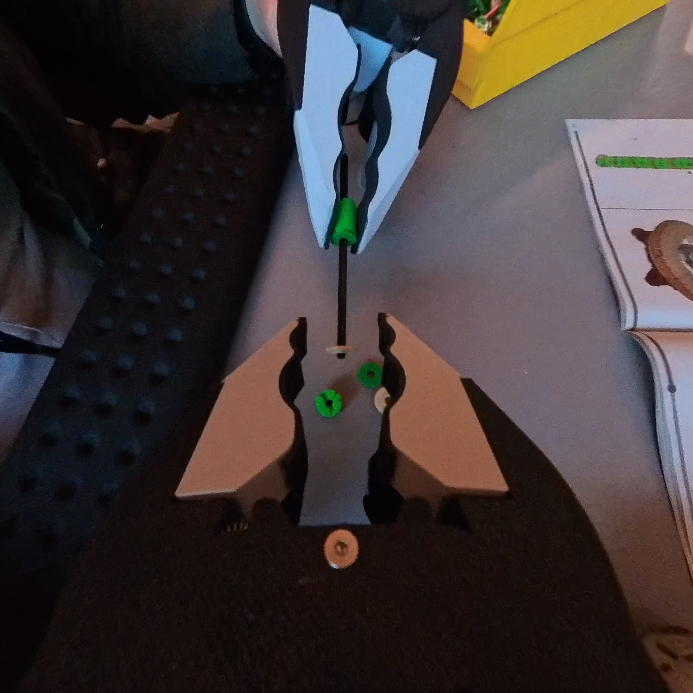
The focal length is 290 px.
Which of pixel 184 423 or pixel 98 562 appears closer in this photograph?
pixel 98 562

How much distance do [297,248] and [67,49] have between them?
0.873 ft

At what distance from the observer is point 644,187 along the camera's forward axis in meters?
0.228

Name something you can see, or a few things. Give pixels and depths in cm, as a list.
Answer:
- yellow parts box (544, 45): 23.9 cm
- instruction booklet (637, 225): 21.7 cm

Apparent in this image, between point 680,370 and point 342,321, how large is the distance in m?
0.201

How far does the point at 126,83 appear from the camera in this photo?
0.267 meters

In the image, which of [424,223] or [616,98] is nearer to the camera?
[424,223]

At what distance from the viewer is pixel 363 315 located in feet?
0.658

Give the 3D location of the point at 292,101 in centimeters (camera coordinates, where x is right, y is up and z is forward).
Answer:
(-2.7, 12.1, 14.4)

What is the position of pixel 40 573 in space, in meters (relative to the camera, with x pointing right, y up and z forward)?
(-0.147, -0.109, 0.139)

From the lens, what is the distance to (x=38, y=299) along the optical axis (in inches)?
8.84

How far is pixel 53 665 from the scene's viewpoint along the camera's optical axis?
4.1 cm

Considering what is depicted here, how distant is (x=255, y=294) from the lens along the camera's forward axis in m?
0.206

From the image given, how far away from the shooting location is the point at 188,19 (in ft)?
0.687

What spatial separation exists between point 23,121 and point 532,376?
0.323 m

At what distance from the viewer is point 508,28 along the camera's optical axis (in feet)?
0.654

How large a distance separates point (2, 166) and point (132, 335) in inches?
7.06

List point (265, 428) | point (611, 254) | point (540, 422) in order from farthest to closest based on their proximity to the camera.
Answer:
1. point (611, 254)
2. point (540, 422)
3. point (265, 428)
